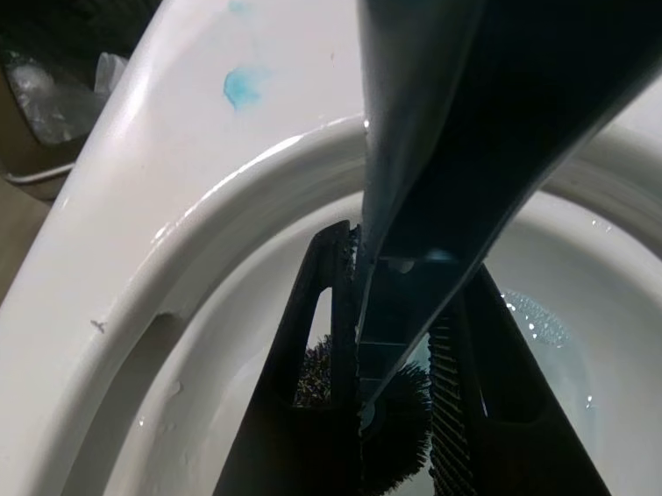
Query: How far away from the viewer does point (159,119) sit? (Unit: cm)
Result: About 24.8 centimetres from the camera.
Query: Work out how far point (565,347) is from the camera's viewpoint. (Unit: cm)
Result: Roughly 27.8 centimetres.
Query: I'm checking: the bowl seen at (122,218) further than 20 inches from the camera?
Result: no
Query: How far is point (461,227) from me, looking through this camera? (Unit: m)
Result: Looks like 0.073 metres.
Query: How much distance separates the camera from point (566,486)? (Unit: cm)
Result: I'd say 7.4 centimetres.
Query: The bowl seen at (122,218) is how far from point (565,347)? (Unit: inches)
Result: Straight line: 8.4 inches.
